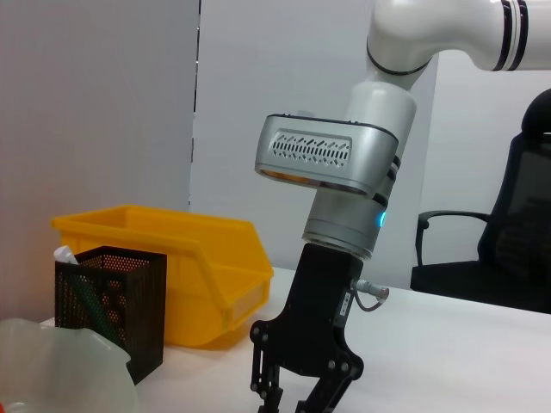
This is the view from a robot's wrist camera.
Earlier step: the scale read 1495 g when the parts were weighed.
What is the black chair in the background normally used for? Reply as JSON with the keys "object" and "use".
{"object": "chair", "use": "sitting on"}
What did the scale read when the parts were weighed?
1495 g
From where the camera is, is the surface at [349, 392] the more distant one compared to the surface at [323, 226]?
Yes
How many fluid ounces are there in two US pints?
There are 32 US fluid ounces in two US pints.
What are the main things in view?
Robot arm with gripper, yellow bin, black mesh holder, black chair, white table
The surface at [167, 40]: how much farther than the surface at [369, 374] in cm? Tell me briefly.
Close to 29.7 centimeters.
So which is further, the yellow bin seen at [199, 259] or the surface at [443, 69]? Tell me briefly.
The surface at [443, 69] sits farther back.
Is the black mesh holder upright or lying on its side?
Upright
